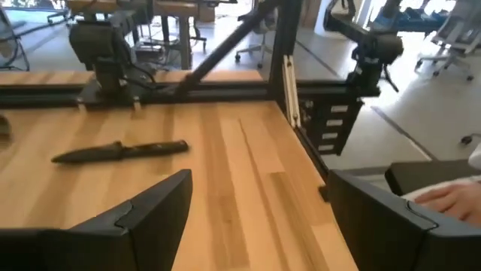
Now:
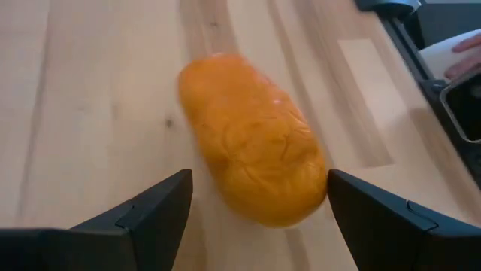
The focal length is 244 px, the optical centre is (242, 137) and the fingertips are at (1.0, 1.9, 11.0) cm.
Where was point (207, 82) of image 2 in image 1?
out of view
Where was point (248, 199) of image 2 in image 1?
out of view
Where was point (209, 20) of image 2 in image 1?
[226, 218]
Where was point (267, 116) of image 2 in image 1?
out of view
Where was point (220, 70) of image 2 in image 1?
out of view
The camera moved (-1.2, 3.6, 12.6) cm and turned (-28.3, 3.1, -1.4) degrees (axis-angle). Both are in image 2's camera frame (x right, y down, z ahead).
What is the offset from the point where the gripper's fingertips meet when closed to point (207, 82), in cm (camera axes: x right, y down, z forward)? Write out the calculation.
Same point in image 1: out of view, so can't triangulate
Estimated depth ≈ 10.6 cm
Right of the camera = (x − centre x) × depth / focal length = (207 − 242) × 10.6 / 244 = -1.5 cm
Down from the camera = (y − centre y) × depth / focal length = (82 − 137) × 10.6 / 244 = -2.4 cm
Offset = (right, down, depth) − fingertips = (-1.5, -2.4, 10.6) − (1.0, 1.9, 11.0) = (-2.5, -4.3, -0.4) cm
Would closing now pinch that exact spot? no
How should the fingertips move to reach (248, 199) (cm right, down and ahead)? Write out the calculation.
Same point in image 1: out of view, so can't triangulate
Estimated depth ≈ 9.0 cm
Right of the camera = (x − centre x) × depth / focal length = (248 − 242) × 9.0 / 244 = 0.2 cm
Down from the camera = (y − centre y) × depth / focal length = (199 − 137) × 9.0 / 244 = 2.3 cm
Offset = (right, down, depth) − fingertips = (0.2, 2.3, 9.0) − (1.0, 1.9, 11.0) = (-0.8, 0.4, -2.0) cm
Would closing now pinch that exact spot? yes
